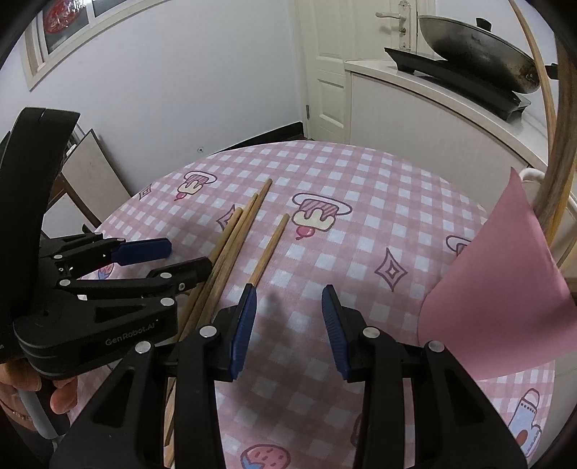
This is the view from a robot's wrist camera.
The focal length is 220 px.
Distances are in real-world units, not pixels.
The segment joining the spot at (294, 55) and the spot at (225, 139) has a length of 77 centimetres.
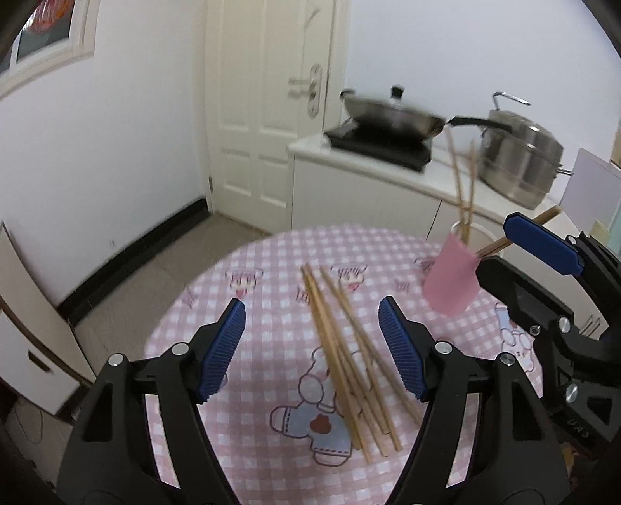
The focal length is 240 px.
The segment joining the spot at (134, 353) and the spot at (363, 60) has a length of 163 centimetres.
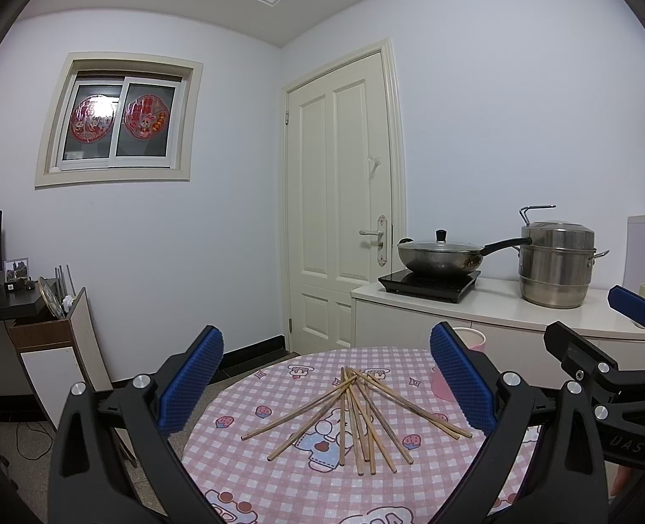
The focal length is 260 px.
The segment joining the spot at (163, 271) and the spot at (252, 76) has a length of 155 centimetres.
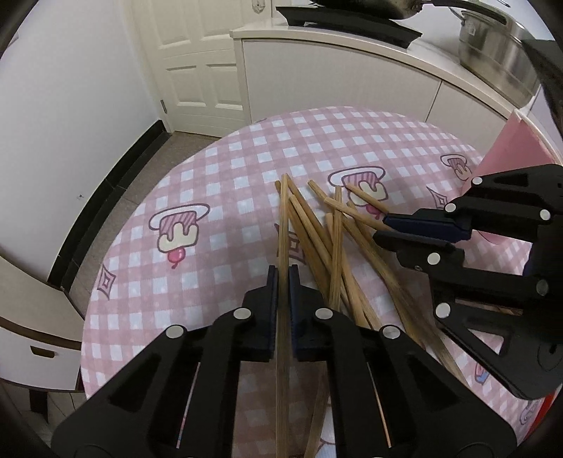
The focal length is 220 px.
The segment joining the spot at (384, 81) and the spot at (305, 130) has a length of 23 centimetres.
